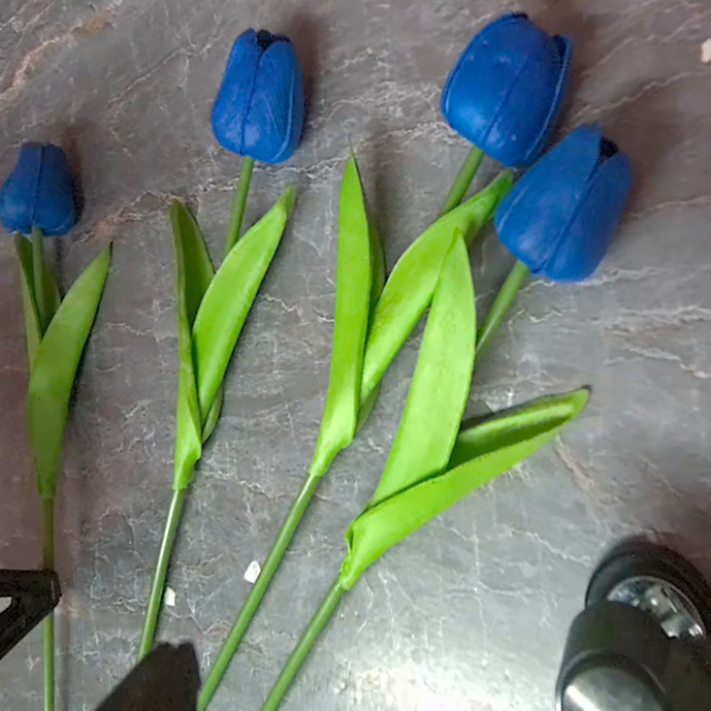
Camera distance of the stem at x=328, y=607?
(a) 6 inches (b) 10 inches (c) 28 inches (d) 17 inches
b
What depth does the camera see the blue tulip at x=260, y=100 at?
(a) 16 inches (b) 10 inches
b
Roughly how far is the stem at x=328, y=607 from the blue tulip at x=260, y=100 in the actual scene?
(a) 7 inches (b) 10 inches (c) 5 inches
a
